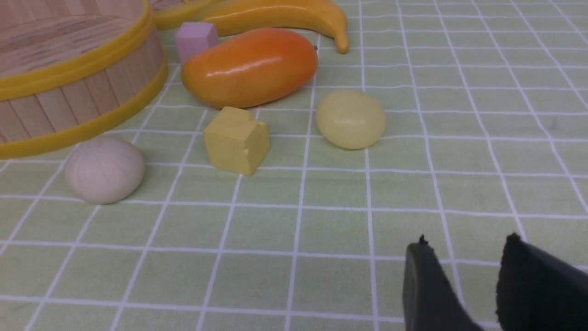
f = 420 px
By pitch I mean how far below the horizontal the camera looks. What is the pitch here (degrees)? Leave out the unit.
42
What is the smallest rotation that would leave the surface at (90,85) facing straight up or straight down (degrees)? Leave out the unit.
86
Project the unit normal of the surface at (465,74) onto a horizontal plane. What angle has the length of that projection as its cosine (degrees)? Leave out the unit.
90
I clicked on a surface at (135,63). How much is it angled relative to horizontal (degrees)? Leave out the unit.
87
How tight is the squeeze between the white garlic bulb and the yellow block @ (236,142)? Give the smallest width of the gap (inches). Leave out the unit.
2
